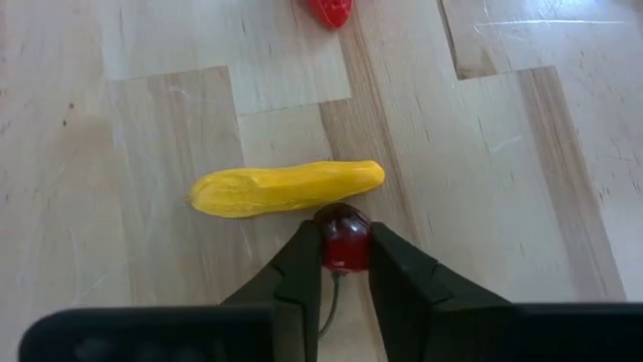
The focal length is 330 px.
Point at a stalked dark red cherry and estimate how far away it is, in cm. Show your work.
Pixel: (343, 222)
Endpoints: (338, 203), (352, 271)
Apparent size = √((352 − 338)² + (271 − 203)²) = 69 px
Physical size ≈ 2.2 cm
Distance from the camera = focal length × physical size ÷ apparent size = 330 × 2.2 ÷ 69 = 10.5 cm
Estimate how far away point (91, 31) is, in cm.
11.9
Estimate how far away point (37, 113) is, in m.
0.113
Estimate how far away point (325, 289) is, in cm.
11.3
